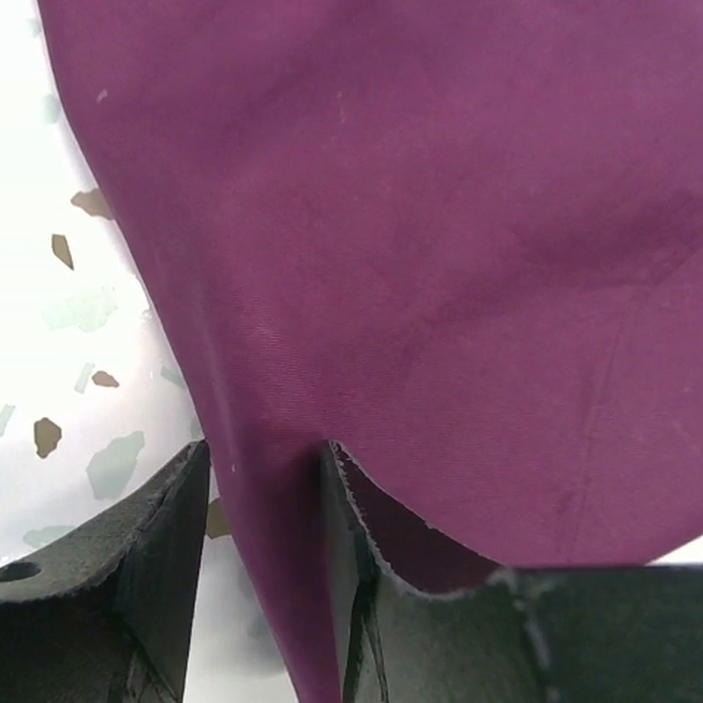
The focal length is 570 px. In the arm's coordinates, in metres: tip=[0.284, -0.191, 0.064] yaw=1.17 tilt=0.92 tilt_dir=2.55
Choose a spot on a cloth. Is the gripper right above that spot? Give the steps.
Cloth: pixel (440, 237)
Going straight down, the gripper lands at: (249, 442)
Offset right in the image ≈ 0.061 m
Offset up in the image ≈ 0.065 m
Image right, in the arm's axes = (cos(yaw), sin(yaw)) = (cos(1.17), sin(1.17)) = (0.390, 0.921)
Image up, in the arm's axes = (-sin(yaw), cos(yaw)) = (-0.921, 0.390)
Move = offset right × image right + offset up × image up = 0.061 × (0.390, 0.921) + 0.065 × (-0.921, 0.390) = (-0.036, 0.082) m
Goal = tip + move = (0.284, -0.191) + (-0.036, 0.082) = (0.248, -0.109) m
Distance to move = √((-0.036)² + 0.082²) = 0.090 m
Lined up (within 0.02 m)? 0.090 ≥ 0.02, so no
